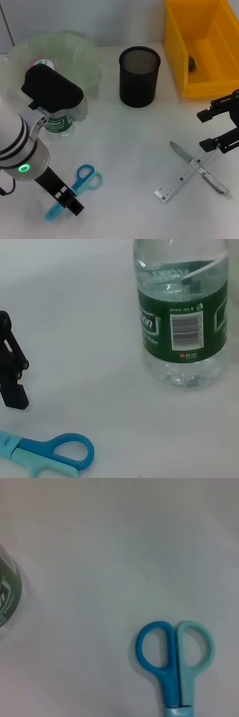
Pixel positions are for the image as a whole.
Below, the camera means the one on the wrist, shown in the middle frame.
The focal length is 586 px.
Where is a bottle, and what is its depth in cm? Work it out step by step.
Position in the image: (184, 273)
Endpoints: (133, 256), (227, 256)
Size in the image = 227 - 133 = 94 px
True size ≈ 5.8 cm
Distance from the camera = focal length · true size / size in the image = 586 · 5.8 / 94 = 36.2 cm
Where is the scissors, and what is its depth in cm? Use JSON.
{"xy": [32, 450], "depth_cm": 41.5}
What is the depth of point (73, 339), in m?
0.51
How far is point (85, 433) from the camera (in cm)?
42.3
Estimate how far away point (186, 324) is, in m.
0.39
